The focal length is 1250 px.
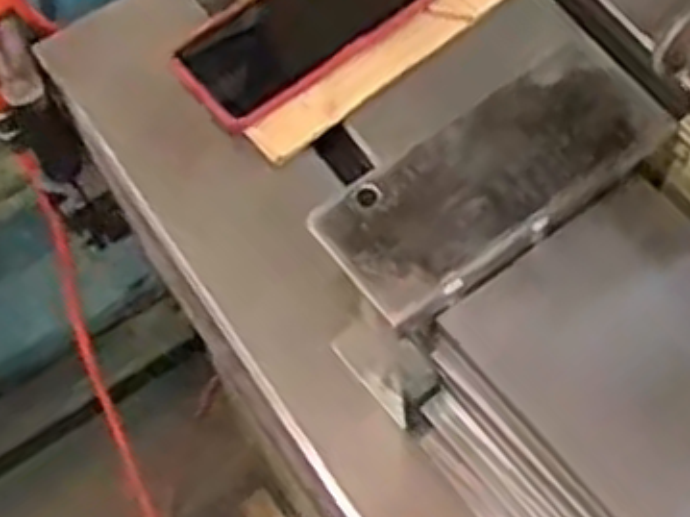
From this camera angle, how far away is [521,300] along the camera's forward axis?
0.569m

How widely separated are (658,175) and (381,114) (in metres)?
0.218

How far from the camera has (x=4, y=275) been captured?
142.3 centimetres

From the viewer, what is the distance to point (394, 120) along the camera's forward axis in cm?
79.6

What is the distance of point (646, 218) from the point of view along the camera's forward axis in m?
0.563

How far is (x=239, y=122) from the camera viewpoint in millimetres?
760

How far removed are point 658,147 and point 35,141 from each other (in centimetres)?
45.2

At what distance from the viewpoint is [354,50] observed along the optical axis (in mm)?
784

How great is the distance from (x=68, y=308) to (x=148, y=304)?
0.542ft

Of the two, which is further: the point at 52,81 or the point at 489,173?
the point at 52,81

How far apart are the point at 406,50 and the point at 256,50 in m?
0.093

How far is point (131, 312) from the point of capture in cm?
168.8

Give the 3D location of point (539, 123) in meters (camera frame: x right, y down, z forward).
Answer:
(0.091, -0.063, 0.595)

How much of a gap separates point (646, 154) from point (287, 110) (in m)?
0.248

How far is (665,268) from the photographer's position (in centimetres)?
56.3

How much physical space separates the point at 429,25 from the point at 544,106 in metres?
0.212

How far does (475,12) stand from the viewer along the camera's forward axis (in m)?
0.801

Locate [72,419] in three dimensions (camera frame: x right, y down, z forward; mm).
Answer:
(-381, 225, 1727)

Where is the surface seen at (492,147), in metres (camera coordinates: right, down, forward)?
(0.070, -0.052, 0.597)

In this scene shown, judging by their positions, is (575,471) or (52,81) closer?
(575,471)
